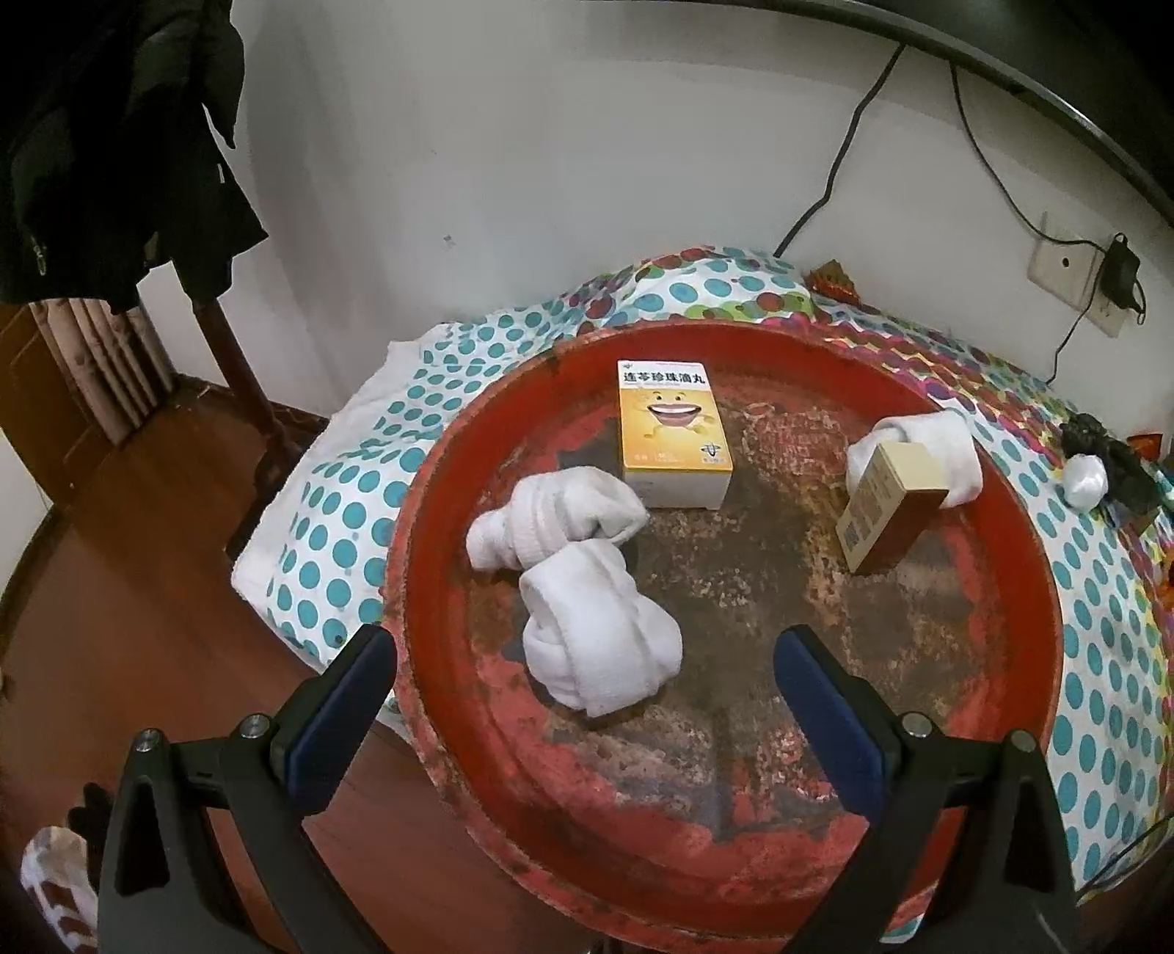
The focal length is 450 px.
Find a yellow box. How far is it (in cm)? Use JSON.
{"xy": [674, 452], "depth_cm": 20.5}
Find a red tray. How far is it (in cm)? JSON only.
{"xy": [682, 820], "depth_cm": 12.9}
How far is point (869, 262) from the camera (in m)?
0.364
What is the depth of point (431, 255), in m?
0.591
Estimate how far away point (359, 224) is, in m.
0.583
